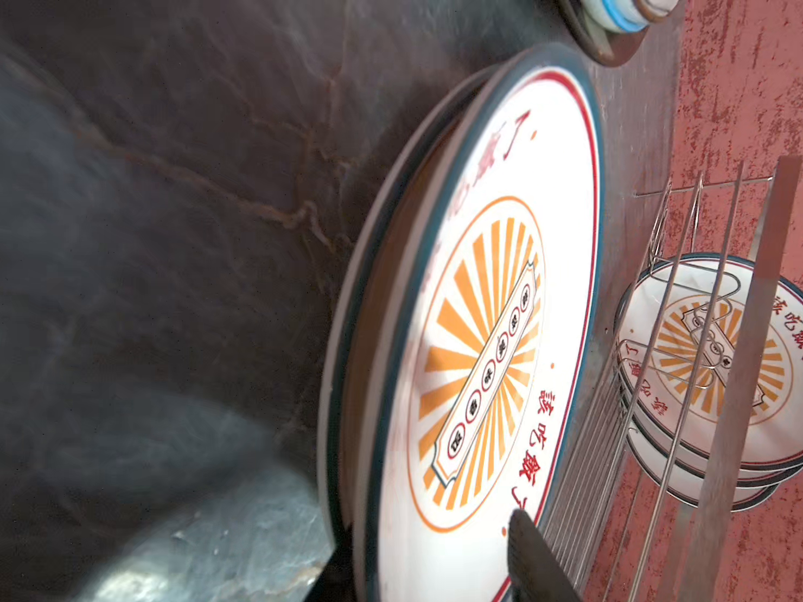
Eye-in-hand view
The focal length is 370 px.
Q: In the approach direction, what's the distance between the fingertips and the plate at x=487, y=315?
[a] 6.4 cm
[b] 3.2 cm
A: [a]
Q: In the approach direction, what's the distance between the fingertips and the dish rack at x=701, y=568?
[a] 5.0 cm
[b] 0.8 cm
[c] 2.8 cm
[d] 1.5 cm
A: [a]
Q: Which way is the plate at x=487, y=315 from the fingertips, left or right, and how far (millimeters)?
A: right by 19 mm
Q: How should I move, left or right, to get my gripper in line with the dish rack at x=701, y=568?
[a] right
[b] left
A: [a]
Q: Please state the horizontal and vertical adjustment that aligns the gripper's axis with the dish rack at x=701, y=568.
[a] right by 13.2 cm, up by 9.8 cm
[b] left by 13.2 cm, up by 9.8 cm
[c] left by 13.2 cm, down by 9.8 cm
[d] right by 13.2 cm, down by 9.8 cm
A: [d]
